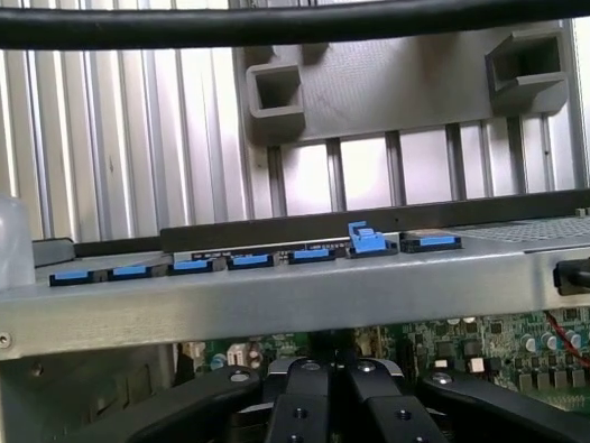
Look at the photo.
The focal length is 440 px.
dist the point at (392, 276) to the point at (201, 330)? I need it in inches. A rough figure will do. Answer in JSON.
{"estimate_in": 2}
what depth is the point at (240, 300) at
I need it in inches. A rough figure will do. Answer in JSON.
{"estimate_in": 5}
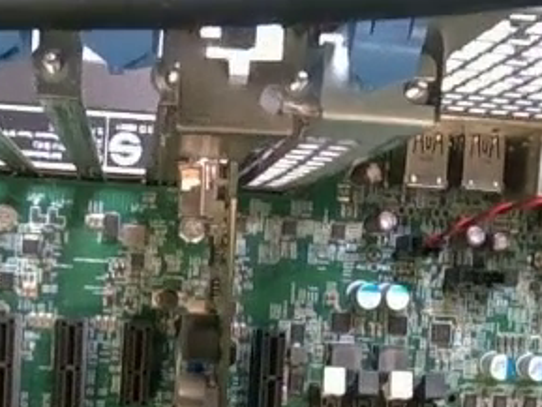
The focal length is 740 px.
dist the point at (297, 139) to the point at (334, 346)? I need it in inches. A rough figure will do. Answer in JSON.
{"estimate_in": 4}
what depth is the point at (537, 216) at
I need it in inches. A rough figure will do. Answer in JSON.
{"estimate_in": 10}
